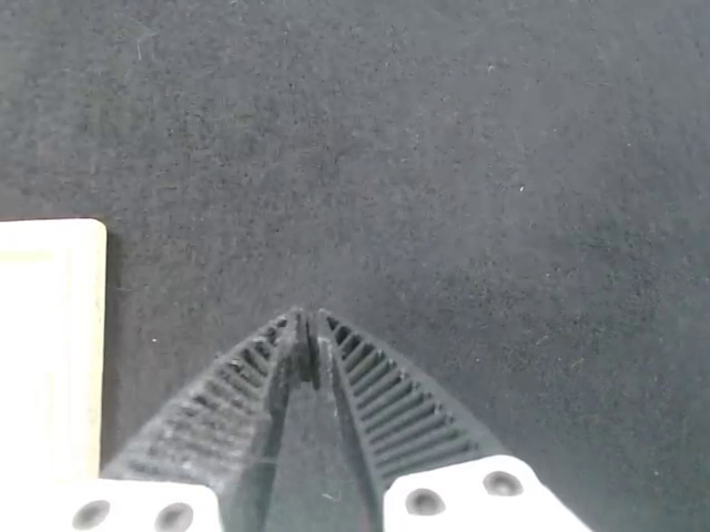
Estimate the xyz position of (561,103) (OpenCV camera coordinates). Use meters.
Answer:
(0.077, -0.056, 0.183)

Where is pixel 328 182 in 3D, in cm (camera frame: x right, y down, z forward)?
(-0.7, -2.6, 17.4)

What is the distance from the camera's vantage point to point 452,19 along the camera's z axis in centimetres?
18.9

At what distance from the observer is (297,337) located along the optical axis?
0.393ft

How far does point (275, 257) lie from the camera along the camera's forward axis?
0.550ft

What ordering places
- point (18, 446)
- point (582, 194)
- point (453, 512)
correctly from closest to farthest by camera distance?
point (453, 512) → point (18, 446) → point (582, 194)

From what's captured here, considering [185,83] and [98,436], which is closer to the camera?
[98,436]

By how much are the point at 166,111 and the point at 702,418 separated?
0.206 metres

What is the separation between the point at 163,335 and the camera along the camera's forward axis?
0.528 feet

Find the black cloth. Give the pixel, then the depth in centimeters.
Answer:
(499,166), 17.7 centimeters

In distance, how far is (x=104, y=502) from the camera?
0.073m

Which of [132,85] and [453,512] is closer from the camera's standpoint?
[453,512]

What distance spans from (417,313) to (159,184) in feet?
0.319

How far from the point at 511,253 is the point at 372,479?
0.110m

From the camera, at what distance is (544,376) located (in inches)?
6.40

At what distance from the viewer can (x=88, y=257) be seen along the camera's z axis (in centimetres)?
15.9

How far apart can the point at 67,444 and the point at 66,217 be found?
0.072 metres

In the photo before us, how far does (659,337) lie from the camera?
167mm
